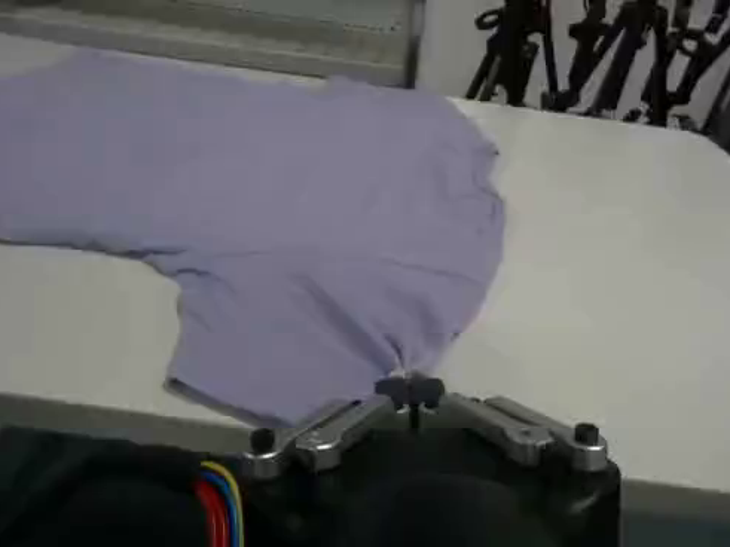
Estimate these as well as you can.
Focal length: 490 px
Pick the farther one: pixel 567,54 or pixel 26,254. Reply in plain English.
Of the pair pixel 567,54 and pixel 26,254, the one farther out is pixel 567,54.
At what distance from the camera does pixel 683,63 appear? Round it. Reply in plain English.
Pixel 683,63 sits 124 centimeters from the camera.
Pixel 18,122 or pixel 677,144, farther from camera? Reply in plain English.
Comparing how far pixel 18,122 and pixel 677,144 are from the camera, the farther is pixel 677,144.
